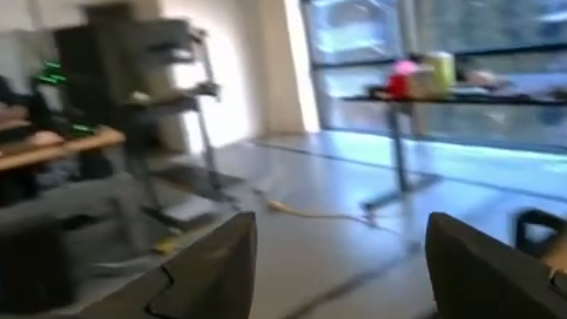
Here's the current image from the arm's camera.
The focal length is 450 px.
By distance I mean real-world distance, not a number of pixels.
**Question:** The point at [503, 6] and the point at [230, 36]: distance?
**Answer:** roughly 301.7 centimeters

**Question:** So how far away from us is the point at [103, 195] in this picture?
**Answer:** roughly 311.3 centimeters

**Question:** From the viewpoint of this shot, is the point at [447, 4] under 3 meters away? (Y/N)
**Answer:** N

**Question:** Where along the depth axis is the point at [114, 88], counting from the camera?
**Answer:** roughly 350.8 centimeters

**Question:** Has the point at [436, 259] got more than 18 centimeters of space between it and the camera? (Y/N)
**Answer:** N

